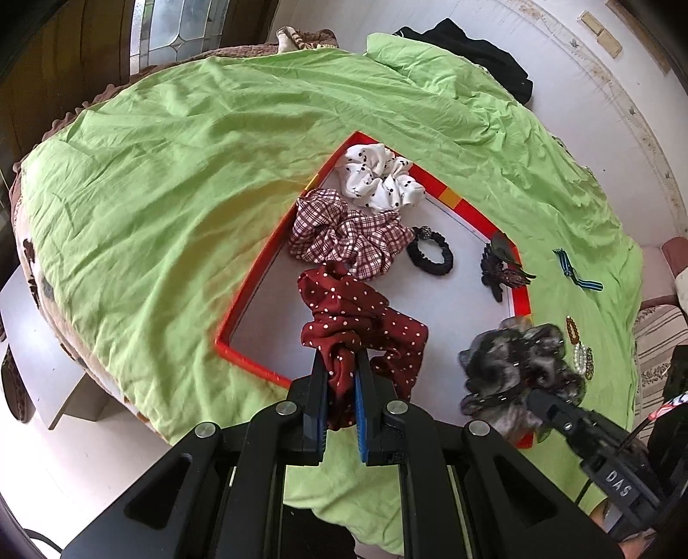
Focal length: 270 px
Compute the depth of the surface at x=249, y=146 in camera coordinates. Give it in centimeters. Around 21.1 cm.
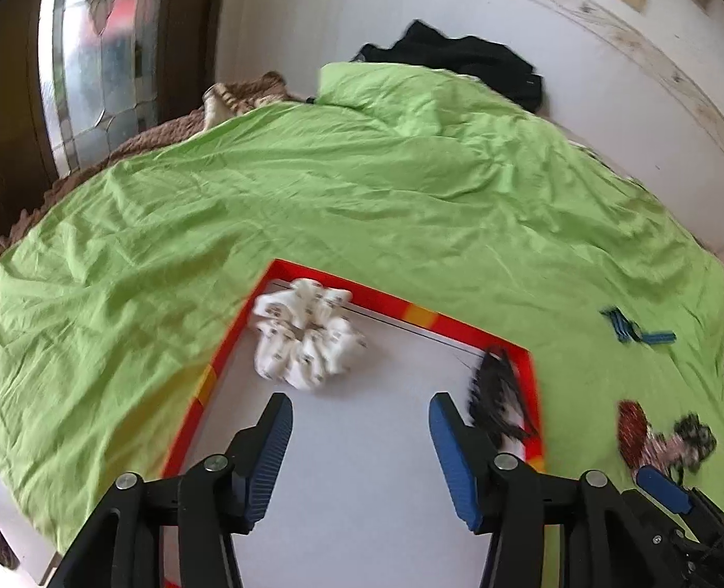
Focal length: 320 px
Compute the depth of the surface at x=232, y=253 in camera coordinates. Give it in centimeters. Around 29.0 cm.
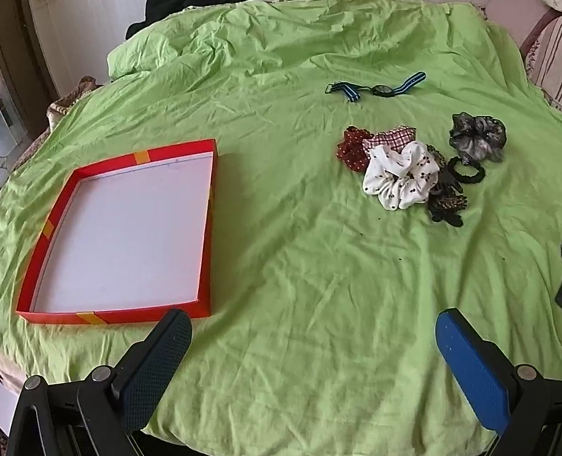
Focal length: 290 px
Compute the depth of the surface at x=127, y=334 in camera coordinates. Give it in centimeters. Around 23.1 cm.
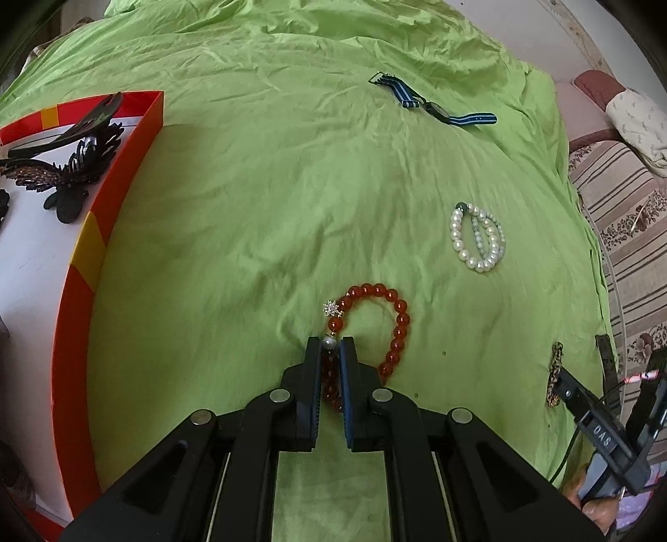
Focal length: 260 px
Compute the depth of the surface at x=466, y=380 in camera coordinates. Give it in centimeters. Around 13.6 cm.
